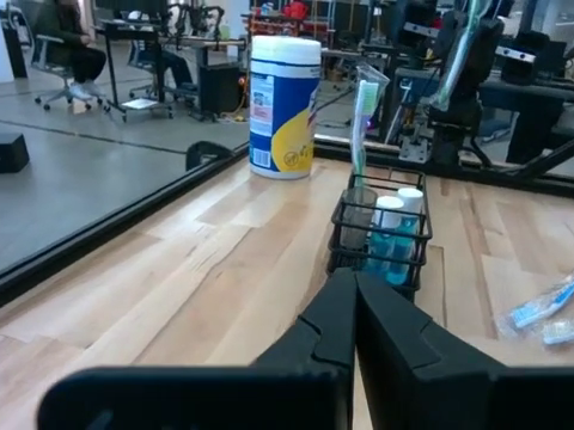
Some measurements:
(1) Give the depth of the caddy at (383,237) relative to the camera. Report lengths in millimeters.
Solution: Approximately 350 mm.
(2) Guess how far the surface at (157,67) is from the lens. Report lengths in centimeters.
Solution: Close to 394.4 cm.
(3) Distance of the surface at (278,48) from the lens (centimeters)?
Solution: The surface at (278,48) sits about 58.5 cm away.
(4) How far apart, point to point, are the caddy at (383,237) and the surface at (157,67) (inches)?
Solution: Just about 162.2 in.
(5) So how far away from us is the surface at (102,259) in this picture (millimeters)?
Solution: The depth is 431 mm.
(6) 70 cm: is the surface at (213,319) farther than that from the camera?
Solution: nope
